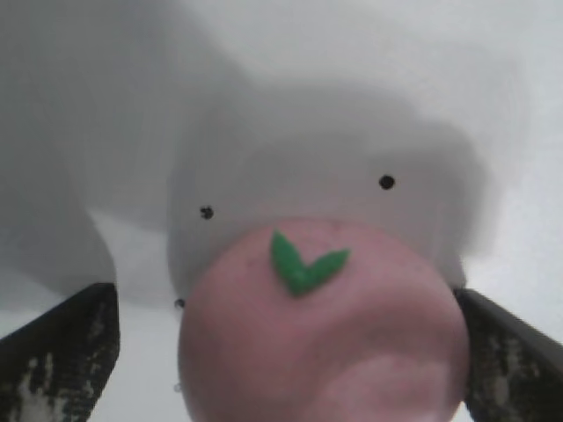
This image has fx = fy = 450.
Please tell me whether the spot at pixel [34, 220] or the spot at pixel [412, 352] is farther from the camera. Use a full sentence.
In terms of distance to the camera, between the spot at pixel [34, 220] and the spot at pixel [412, 352] the larger belongs to the spot at pixel [34, 220].

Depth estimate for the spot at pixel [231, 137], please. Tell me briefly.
The spot at pixel [231, 137] sits 11.2 centimeters from the camera.

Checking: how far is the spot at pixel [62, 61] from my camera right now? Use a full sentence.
Looking through the camera, the spot at pixel [62, 61] is about 10.7 centimeters away.

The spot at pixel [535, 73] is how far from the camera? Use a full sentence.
From the viewpoint of this photo, the spot at pixel [535, 73] is 10.8 centimeters away.

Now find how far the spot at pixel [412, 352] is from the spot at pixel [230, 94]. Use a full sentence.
Going straight from the spot at pixel [230, 94] to the spot at pixel [412, 352] covers 7.1 centimeters.

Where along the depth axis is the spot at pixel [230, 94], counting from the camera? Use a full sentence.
The camera sees the spot at pixel [230, 94] at a depth of 10.9 centimeters.

